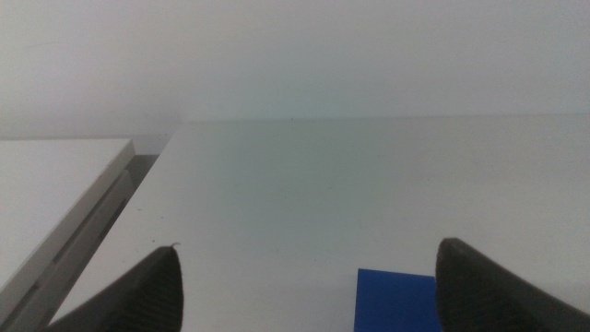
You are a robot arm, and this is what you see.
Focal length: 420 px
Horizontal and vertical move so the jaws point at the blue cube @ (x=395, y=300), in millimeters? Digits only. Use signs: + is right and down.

(60, 102)

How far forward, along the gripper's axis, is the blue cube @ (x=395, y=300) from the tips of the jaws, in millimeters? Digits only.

117

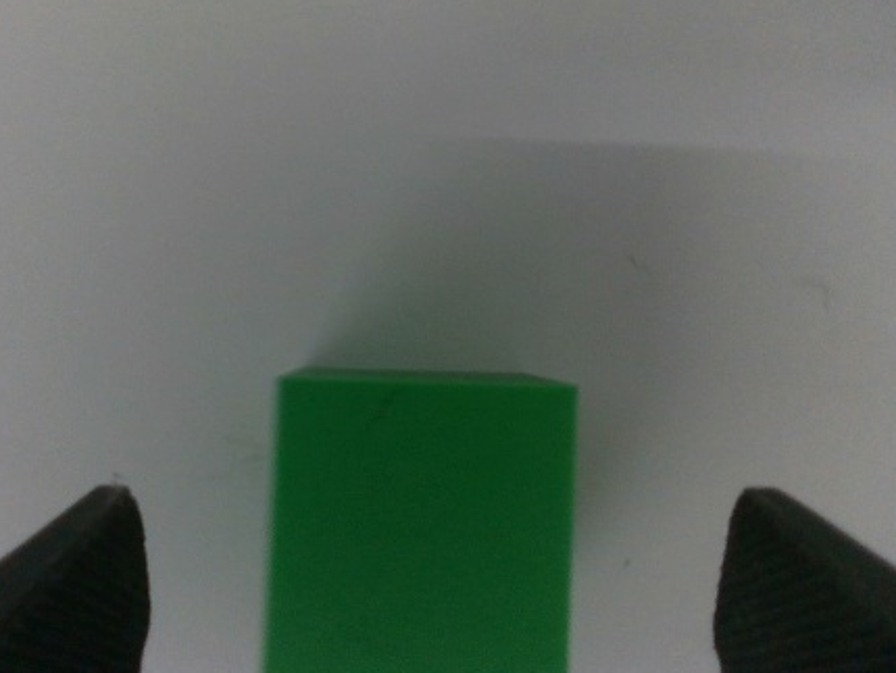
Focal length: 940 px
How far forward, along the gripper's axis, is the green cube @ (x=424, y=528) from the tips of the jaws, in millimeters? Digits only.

32

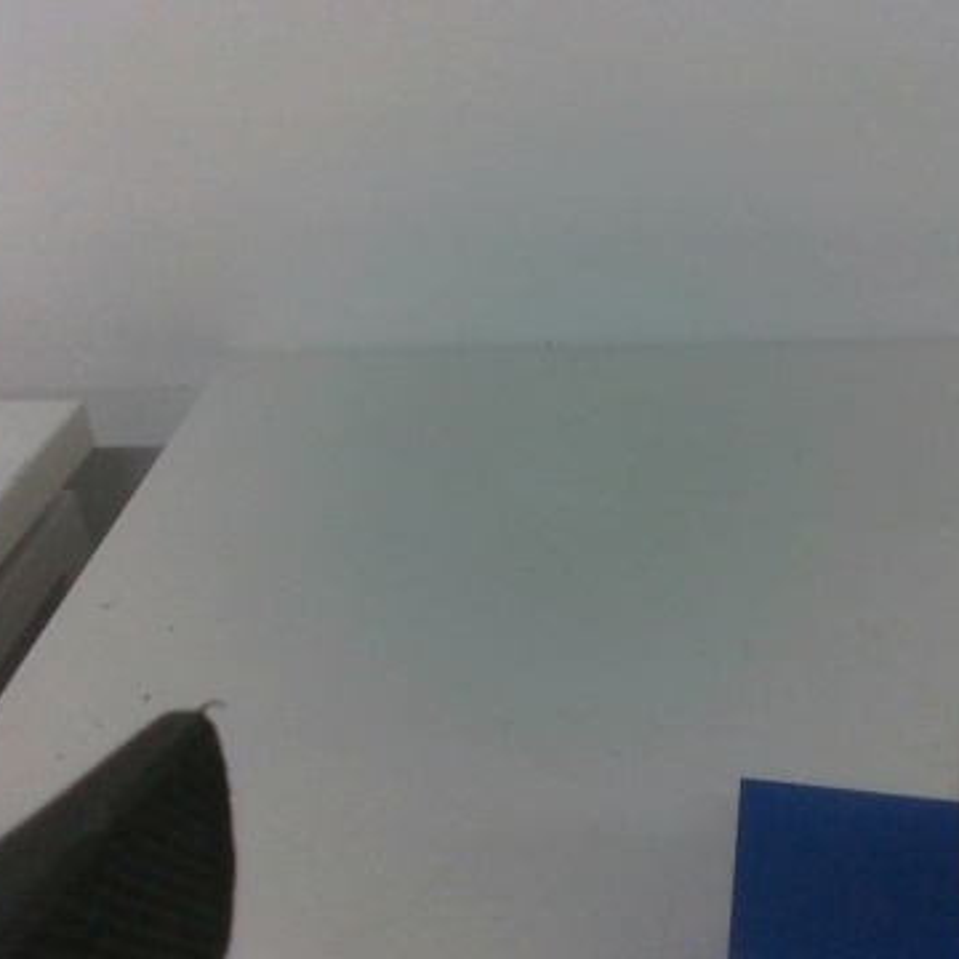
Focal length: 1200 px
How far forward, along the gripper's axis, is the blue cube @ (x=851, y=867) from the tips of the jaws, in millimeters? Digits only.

117

